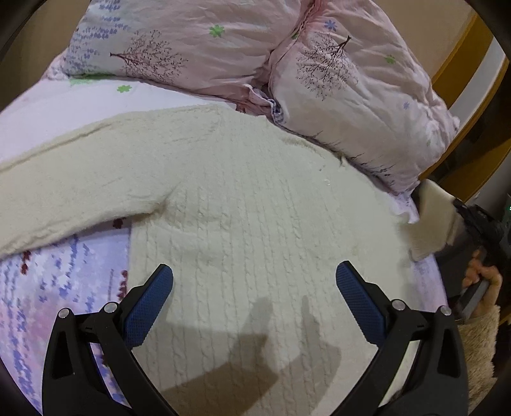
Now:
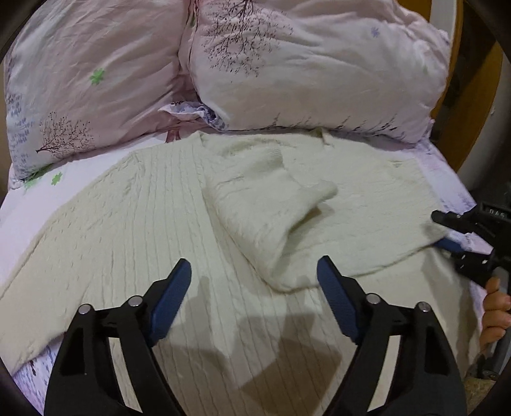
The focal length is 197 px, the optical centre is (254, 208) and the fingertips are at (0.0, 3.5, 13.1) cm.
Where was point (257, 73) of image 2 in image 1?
[323, 98]
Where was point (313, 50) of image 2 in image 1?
[363, 101]
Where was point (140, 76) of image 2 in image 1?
[244, 53]
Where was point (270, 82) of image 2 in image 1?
[329, 108]
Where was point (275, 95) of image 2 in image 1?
[327, 118]
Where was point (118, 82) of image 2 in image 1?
[229, 46]
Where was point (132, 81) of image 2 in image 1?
[238, 52]
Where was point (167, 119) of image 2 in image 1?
[241, 95]
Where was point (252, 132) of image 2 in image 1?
[296, 134]
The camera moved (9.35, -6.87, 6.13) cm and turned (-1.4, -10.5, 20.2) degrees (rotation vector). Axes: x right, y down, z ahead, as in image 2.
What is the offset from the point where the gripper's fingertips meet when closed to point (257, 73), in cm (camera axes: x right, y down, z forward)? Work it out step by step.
In image 1: (323, 98)
Lens distortion: too large to triangulate
Depth by eye ~ 20.5 cm
Right of the camera ~ 0.3 cm
Down from the camera ~ -16.8 cm
Offset = (right, down, depth) - fingertips = (0.3, -16.8, 20.5) - (0.0, 3.5, 13.1) = (0.3, -20.3, 7.4) cm
Between the fingers? no
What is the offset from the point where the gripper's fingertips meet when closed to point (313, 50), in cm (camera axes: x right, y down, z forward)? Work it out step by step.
In image 1: (363, 101)
Lens distortion: too large to triangulate
Depth by eye ~ 18.4 cm
Right of the camera ~ 7.5 cm
Down from the camera ~ -20.2 cm
Offset = (right, down, depth) - fingertips = (7.5, -20.2, 18.4) - (0.0, 3.5, 13.1) = (7.5, -23.7, 5.3) cm
Between the fingers? no
